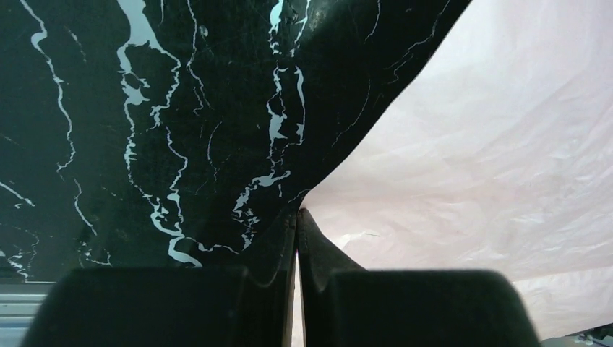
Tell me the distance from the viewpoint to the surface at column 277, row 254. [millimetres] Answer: 88 mm
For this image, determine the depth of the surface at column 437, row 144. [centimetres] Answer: 17.7 cm
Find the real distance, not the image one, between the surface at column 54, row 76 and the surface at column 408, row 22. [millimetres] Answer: 147 mm
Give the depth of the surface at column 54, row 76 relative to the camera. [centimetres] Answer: 12.7 cm
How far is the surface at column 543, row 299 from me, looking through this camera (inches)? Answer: 15.2 in
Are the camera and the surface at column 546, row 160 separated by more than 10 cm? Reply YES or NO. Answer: YES
